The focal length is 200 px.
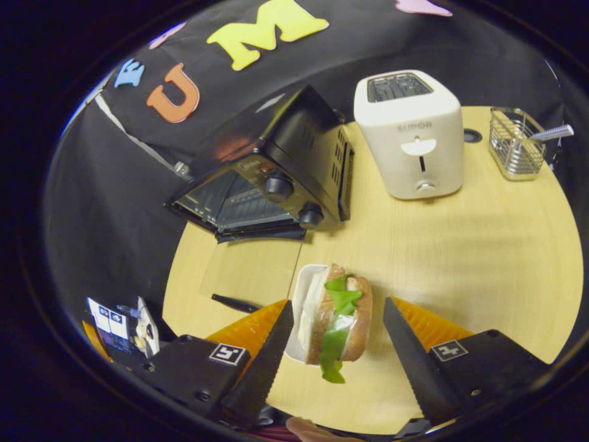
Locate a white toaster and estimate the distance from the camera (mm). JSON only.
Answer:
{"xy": [410, 132], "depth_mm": 166}

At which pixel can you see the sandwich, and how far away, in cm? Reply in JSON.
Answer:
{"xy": [336, 318], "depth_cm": 13.8}

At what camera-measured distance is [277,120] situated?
206 mm

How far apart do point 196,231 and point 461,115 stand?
2.959 ft

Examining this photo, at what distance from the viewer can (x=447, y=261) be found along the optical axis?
0.196 metres

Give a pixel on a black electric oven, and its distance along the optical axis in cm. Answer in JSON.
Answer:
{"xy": [278, 178], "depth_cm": 21.7}

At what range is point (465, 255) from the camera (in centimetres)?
18.4

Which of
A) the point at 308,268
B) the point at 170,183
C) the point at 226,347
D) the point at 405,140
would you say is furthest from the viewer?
the point at 170,183

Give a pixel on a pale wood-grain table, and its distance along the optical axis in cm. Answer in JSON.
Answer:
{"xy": [486, 258], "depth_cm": 16.2}

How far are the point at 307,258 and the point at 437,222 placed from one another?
220 millimetres

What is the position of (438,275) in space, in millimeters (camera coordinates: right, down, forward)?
(183, 81, 194)

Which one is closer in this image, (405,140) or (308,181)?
(405,140)

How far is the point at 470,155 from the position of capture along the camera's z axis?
24.4 cm

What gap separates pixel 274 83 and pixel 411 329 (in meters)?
0.721

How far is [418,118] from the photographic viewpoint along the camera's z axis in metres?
0.152

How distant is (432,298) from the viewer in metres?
0.184

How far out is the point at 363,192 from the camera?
0.335 m

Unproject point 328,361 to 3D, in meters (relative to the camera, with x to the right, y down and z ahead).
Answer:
(0.021, 0.130, 0.121)

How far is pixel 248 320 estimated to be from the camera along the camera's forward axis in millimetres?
112

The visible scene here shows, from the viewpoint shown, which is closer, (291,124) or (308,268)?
(291,124)

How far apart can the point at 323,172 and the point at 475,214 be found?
0.242m

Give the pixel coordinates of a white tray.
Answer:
[302,294]
